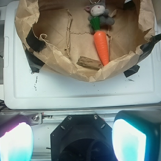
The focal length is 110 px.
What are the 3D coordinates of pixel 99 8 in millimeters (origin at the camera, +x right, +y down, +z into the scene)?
(43, -154, 241)

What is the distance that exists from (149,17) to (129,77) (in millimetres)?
144

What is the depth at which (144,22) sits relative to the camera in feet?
0.60

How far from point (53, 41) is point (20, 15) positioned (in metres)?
0.10

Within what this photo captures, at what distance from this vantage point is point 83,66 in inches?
10.72

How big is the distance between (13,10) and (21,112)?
28.4cm

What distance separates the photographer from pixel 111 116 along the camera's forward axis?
0.28 m

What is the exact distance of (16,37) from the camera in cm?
28.1

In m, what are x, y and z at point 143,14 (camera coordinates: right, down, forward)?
(0.104, -0.108, 0.184)

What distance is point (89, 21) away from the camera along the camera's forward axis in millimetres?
260

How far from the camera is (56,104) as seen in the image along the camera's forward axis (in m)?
0.28

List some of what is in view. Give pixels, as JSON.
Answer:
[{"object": "gray animal", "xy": [99, 12]}]

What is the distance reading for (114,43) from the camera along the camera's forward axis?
10.95 inches

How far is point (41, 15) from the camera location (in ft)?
0.87

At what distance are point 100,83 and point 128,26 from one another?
15.4 cm
